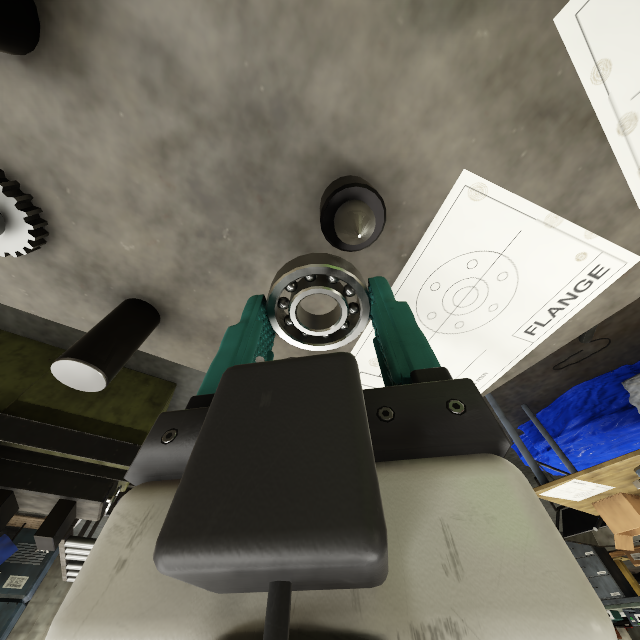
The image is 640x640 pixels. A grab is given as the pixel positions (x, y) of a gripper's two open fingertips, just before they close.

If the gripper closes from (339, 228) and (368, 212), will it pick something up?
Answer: No

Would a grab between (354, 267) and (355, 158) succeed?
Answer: Yes

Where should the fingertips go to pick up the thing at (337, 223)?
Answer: [[322, 236], [387, 203]]

